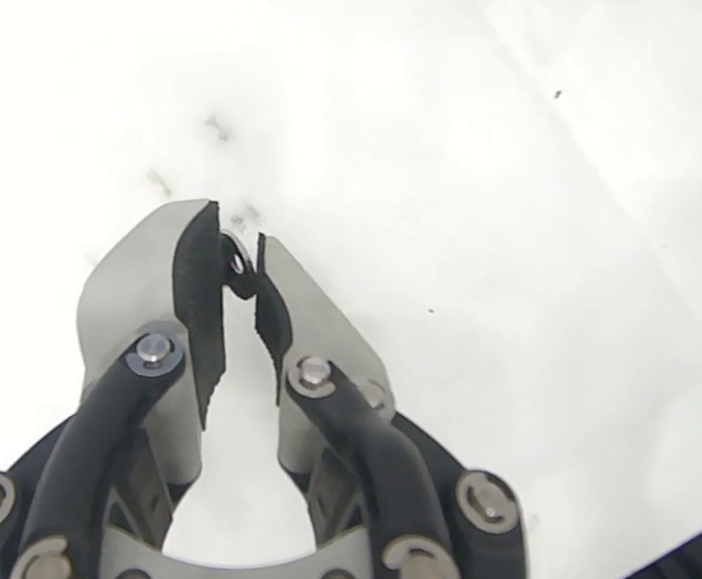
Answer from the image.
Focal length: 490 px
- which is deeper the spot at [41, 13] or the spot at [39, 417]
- the spot at [39, 417]
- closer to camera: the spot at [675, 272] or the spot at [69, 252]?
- the spot at [69, 252]
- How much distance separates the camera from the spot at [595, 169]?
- approx. 0.15 metres
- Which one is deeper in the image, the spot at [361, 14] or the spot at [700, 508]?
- the spot at [700, 508]
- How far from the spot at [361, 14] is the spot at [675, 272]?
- approx. 0.12 metres
